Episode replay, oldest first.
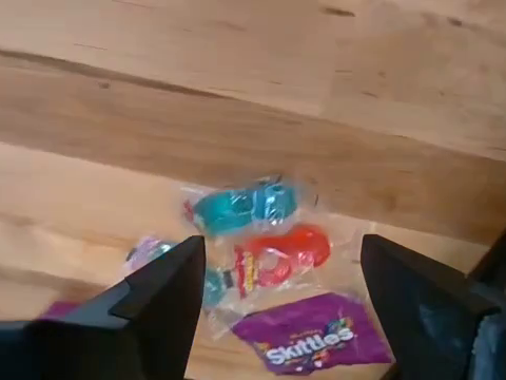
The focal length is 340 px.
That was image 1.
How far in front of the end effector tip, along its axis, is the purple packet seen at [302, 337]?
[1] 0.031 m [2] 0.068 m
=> 2
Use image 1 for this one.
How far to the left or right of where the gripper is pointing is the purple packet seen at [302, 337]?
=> Right: 0.017 m
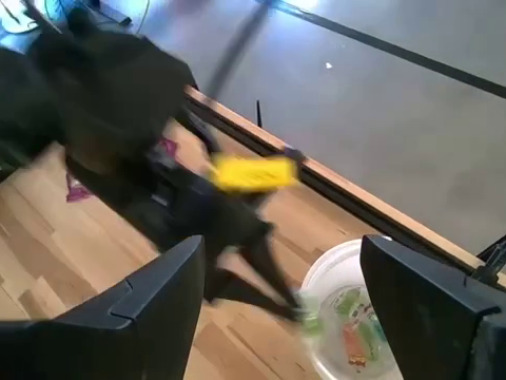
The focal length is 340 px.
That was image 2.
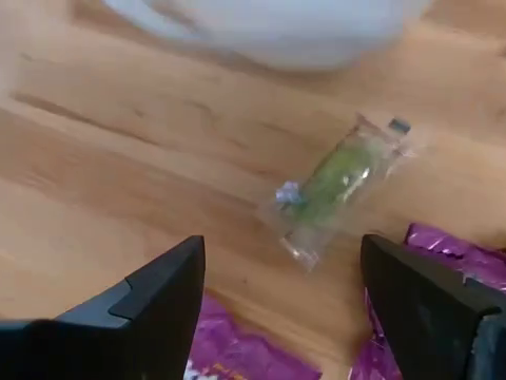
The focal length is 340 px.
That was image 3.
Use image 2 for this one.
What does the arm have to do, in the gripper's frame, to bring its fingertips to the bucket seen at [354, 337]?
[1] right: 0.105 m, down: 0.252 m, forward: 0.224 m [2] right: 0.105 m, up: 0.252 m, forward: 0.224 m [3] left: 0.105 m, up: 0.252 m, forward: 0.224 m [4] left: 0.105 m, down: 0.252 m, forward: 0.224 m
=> 1
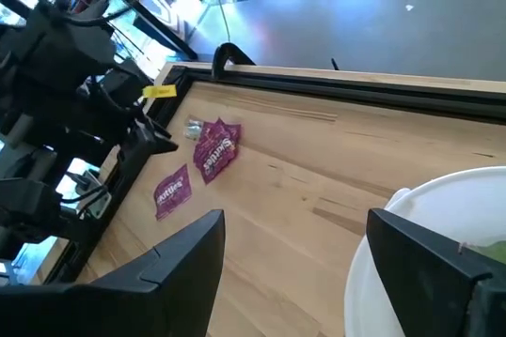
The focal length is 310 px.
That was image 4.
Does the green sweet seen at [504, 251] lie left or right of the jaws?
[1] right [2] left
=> 1
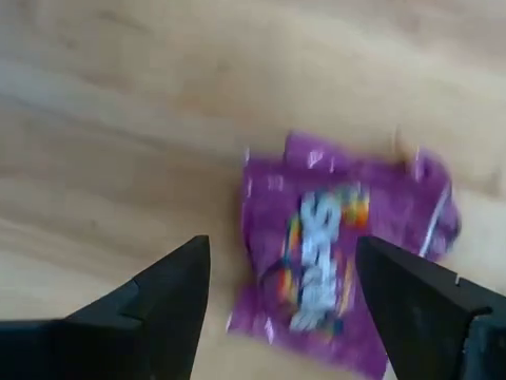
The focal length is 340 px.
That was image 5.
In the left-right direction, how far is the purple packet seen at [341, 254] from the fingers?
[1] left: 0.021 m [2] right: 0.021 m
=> 2
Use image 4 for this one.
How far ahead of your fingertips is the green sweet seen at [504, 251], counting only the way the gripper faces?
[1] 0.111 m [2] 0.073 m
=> 2
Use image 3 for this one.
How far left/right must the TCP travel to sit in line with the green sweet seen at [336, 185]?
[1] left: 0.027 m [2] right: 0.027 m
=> 2
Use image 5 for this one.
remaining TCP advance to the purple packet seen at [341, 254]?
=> 0.014 m
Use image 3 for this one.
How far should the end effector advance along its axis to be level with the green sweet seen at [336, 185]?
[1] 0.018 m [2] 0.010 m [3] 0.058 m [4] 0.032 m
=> 3
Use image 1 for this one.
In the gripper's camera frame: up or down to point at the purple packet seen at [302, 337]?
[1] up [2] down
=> 2
